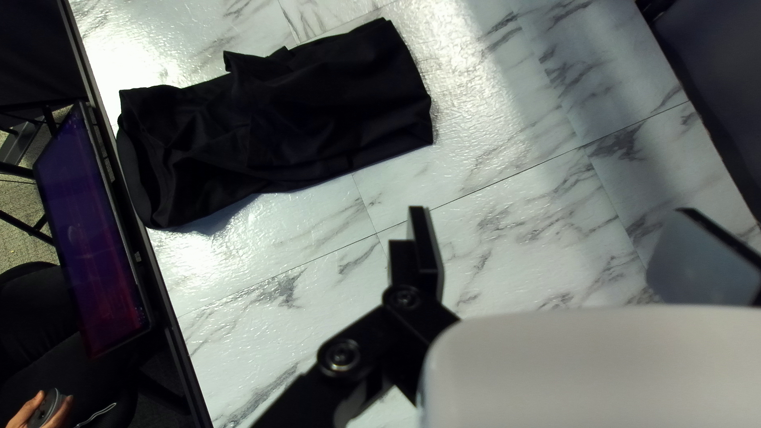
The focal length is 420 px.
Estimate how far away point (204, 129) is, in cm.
58.8
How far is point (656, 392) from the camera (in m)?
0.064
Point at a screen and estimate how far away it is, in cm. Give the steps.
Pixel: (91, 238)
Opposite edges: (56, 135), (120, 343)
Span in pixels = √((120 - 56)² + (343 - 135)²) = 218 px
Real span ≈ 33.6 cm
Depth = focal length · real span / span in pixels = 420 · 33.6 / 218 = 64.7 cm
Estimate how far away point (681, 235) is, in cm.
13.6
